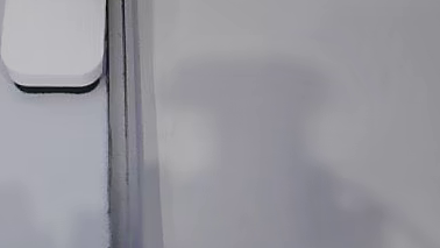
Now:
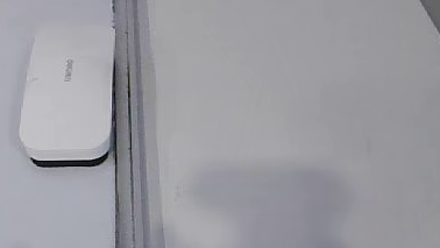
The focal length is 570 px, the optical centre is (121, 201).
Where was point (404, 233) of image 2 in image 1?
[414, 174]
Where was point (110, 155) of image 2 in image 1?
[102, 81]
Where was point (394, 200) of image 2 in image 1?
[405, 138]
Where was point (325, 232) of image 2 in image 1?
[331, 172]
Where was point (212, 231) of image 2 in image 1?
[211, 169]
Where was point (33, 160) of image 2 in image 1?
[17, 85]
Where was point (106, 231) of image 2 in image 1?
[98, 168]
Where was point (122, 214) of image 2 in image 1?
[115, 150]
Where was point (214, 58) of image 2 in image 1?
out of view
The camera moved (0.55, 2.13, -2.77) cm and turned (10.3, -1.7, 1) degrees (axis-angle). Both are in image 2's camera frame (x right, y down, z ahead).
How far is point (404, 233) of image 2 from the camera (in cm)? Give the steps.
Match in image 1: (414, 174)
Lens distortion: small
Without the rotation = (414, 174) rotated by (-10.3, 1.7, -1) degrees = (438, 272)
Disparity in y = 272 − 233 = 39 px
Pixels from centre = 272 − 201 = 71 px
Depth = (focal length × move down − pixels from centre × move ahead) / disparity = (570 × 2.13 − 71 × (-2.77)) / 39 = (1214.1 − (-196.67)) / 39 = 1410.77 / 39 = 36.2 cm
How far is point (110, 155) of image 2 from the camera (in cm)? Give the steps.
Match in image 1: (102, 81)
Lens distortion: small
Without the rotation = (102, 81) rotated by (-10.3, 1.7, -1) degrees = (118, 185)
Disparity in y = 185 − 155 = 30 px
Pixels from centre = 185 − 201 = -16 px
Depth = (focal length × move down − pixels from centre × move ahead) / disparity = (570 × 2.13 − (-16) × (-2.77)) / 30 = (1214.1 − 44.32) / 30 = 1169.78 / 30 = 39.0 cm
